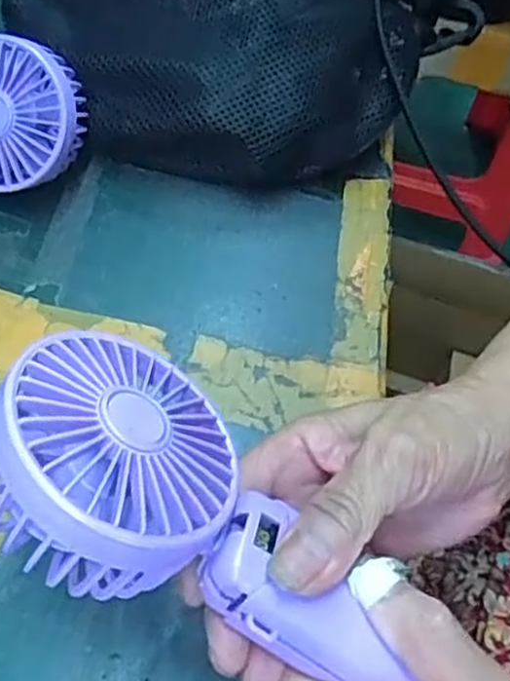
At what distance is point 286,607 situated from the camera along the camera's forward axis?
24.1 cm

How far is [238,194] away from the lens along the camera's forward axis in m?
0.44

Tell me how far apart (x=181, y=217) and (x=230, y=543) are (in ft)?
0.77

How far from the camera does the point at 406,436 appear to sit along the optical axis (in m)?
0.26

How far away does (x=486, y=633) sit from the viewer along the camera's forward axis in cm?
34.6

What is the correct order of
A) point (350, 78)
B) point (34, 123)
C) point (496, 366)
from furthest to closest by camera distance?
point (350, 78) → point (34, 123) → point (496, 366)

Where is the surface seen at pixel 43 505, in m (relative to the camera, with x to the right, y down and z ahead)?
(-0.061, 0.046, 0.208)

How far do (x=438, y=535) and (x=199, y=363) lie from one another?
0.15 meters

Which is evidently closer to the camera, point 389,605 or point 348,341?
point 389,605

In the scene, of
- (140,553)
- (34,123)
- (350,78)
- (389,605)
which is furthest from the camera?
(350,78)

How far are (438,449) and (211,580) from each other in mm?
89

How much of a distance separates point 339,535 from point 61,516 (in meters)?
0.09

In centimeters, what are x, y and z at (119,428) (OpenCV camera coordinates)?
(-4.4, 2.7, 23.5)

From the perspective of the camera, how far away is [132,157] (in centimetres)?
43.0

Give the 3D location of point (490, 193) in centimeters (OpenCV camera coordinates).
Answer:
(42.0, -26.5, 124.7)

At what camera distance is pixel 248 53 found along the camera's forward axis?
0.41 metres

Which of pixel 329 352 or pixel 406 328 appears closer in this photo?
pixel 329 352

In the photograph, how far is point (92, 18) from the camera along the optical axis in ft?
1.35

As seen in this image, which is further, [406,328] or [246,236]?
[406,328]

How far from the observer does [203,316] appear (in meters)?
0.40

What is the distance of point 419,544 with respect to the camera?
0.28 meters

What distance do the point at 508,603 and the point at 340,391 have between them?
11.9 centimetres

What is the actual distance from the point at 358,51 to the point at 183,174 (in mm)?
136
